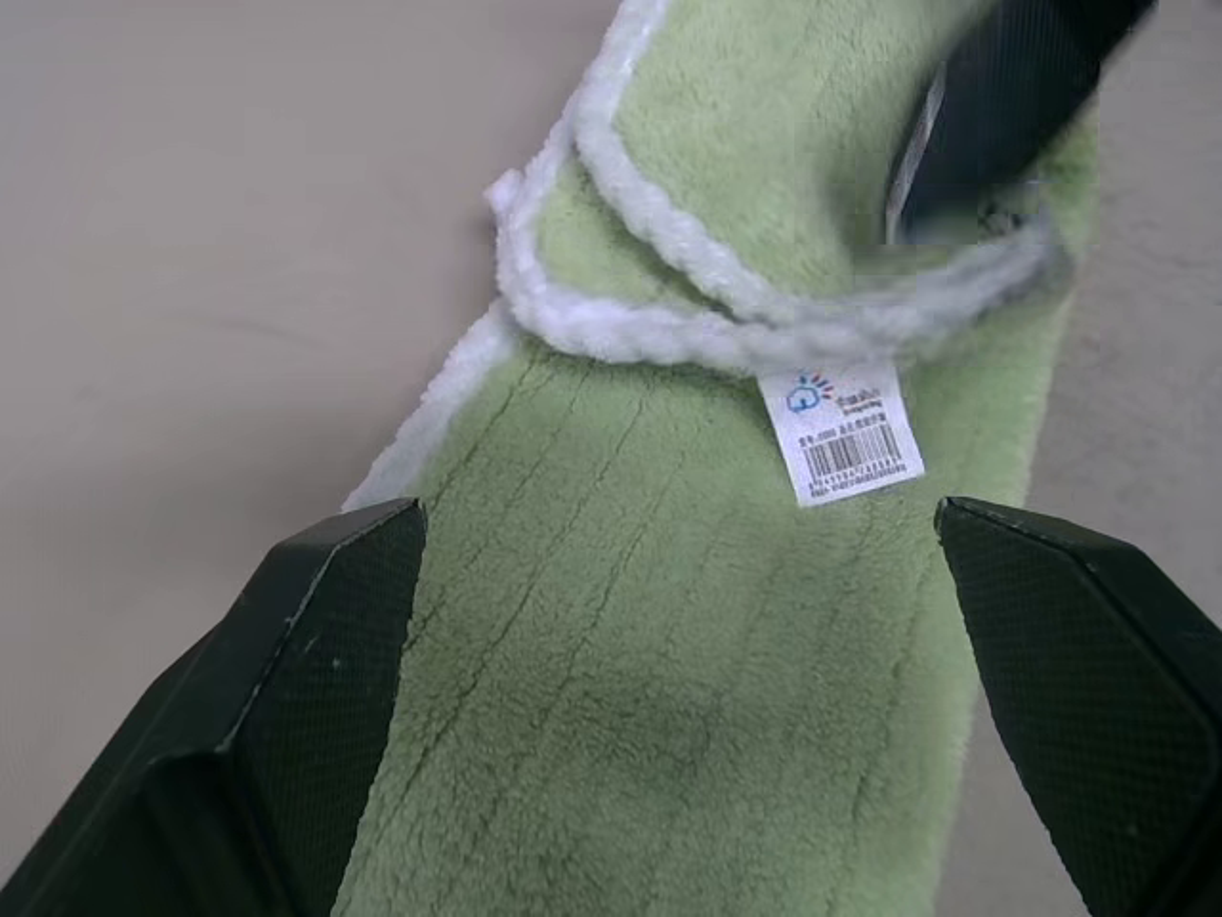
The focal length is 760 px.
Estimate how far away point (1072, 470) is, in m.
0.15
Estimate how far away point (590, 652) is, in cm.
12.0
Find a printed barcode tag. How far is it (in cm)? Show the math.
Location: (841, 430)
Edges: (779, 446), (903, 408)
Size in pixels = √((903 − 779)² + (446 − 408)²) = 130 px
Actual size ≈ 2.4 cm
Distance = focal length × actual size / size in pixels = 760 × 2.4 / 130 = 14.0 cm
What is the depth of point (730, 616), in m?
0.13
